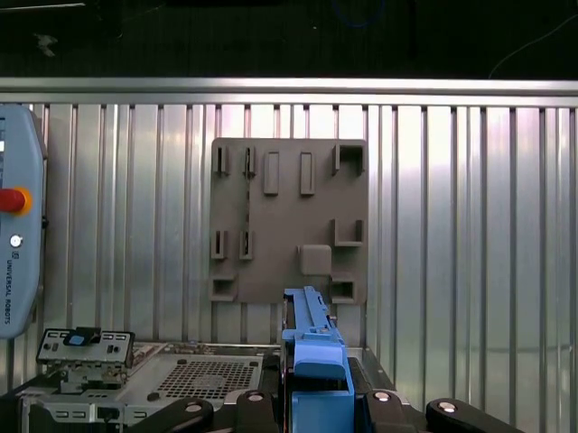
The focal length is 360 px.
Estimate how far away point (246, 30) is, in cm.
129.8
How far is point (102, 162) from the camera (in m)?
0.483
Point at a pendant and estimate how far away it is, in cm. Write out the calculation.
Pixel: (13, 234)
Opposite edges: (22, 106), (22, 333)
Apparent size = 333 - 106 = 227 px
Real size ≈ 28.5 cm
Depth = focal length · real size / apparent size = 360 · 28.5 / 227 = 45.2 cm
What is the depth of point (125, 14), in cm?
130.5
